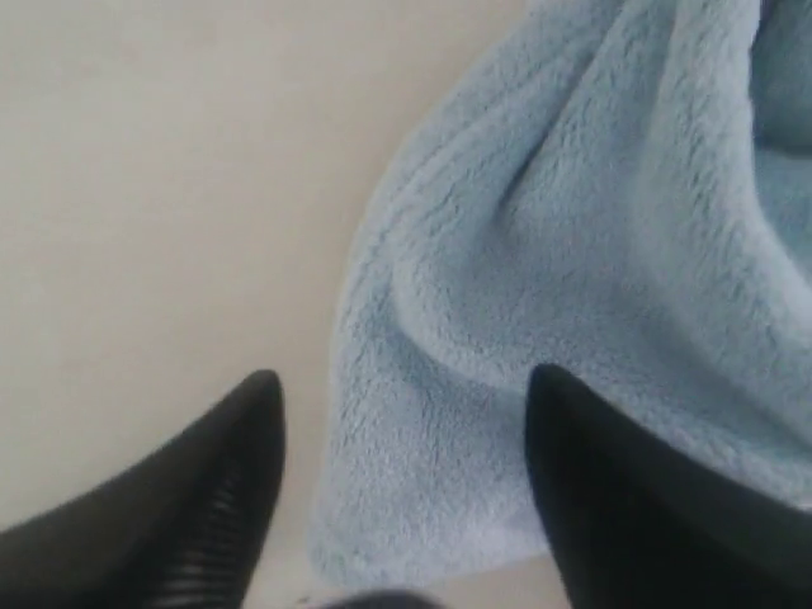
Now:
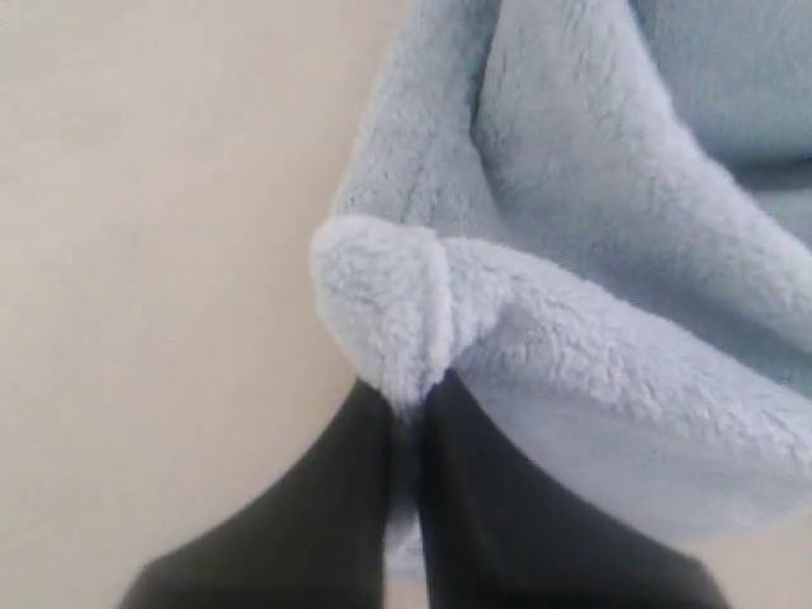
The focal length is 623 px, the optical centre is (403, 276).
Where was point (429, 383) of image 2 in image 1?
moved
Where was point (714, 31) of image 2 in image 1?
out of view
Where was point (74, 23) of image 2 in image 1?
out of view
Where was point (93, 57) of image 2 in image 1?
out of view
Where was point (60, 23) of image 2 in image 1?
out of view
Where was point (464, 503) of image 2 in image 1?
on the gripper
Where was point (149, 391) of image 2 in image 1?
[303, 265]
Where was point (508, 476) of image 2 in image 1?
on the gripper
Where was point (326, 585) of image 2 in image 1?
on the gripper
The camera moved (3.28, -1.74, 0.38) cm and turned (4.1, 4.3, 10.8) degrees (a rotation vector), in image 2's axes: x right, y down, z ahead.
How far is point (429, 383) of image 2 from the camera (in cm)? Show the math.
In image 1: it moved, so can't triangulate
Depth ≈ 10.7 cm
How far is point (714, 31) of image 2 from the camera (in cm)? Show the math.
In image 1: out of view, so can't triangulate
Depth ≈ 15.2 cm
